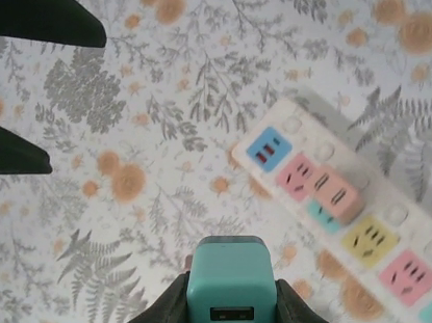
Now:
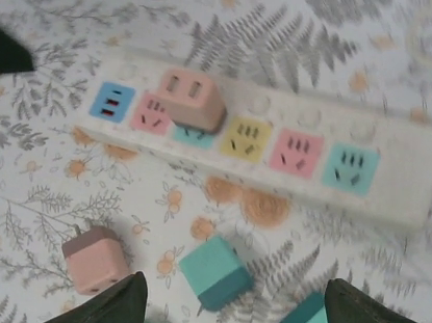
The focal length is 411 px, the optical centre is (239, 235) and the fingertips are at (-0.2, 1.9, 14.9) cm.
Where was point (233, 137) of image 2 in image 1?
[359, 234]
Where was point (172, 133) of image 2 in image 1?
[307, 205]
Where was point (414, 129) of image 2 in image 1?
out of view
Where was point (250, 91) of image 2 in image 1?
[393, 197]
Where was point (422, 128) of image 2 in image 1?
out of view
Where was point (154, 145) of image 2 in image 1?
[288, 207]
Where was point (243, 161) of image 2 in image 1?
[357, 261]
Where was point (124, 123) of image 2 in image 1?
[271, 174]
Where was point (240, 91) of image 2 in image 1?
[384, 193]
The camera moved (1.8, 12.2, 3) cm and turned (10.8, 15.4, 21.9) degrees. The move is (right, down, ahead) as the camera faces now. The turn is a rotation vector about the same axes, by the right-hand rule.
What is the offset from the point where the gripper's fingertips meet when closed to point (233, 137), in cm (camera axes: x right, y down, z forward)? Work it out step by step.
Same point in image 1: (359, 234)
Lens distortion: small
With the camera's turn undone = (359, 234) rotated by (-10.8, -15.4, -21.9) degrees = (254, 286)
Parallax in y = 286 - 137 = 149 px
Pixels from centre = 286 - 235 = 51 px
Depth = (focal length * move down - pixels from centre * move ahead) / parallax = (411 * 12.2 - 51 * 3) / 149 = (5014.2 - 153) / 149 = 4861.2 / 149 = 32.6 cm
Right of the camera = (x - centre x) * depth / focal length = (233 - 239) * 32.6 / 411 = -0.5 cm
Down from the camera = (y - centre y) * depth / focal length = (137 - 235) * 32.6 / 411 = -7.8 cm
From the fingertips = (right, down, depth) - fingertips = (-0.5, -7.8, 32.6) - (-0.2, 1.9, 14.9) = (-0.3, -9.7, 17.7) cm
If I closed now, would that point be between the fingertips? no
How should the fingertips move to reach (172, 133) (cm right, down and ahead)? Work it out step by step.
Same point in image 1: (307, 205)
Lens distortion: small
With the camera's turn undone = (307, 205) rotated by (-10.8, -15.4, -21.9) degrees = (197, 279)
Parallax in y = 279 - 133 = 146 px
Pixels from centre = 279 - 235 = 44 px
Depth = (focal length * move down - pixels from centre * move ahead) / parallax = (411 * 12.2 - 44 * 3) / 146 = (5014.2 - 132) / 146 = 4882.2 / 146 = 33.4 cm
Right of the camera = (x - centre x) * depth / focal length = (172 - 239) * 33.4 / 411 = -5.4 cm
Down from the camera = (y - centre y) * depth / focal length = (133 - 235) * 33.4 / 411 = -8.3 cm
From the fingertips = (right, down, depth) - fingertips = (-5.4, -8.3, 33.4) - (-0.2, 1.9, 14.9) = (-5.2, -10.2, 18.5) cm
If I closed now, would that point be between the fingertips? no
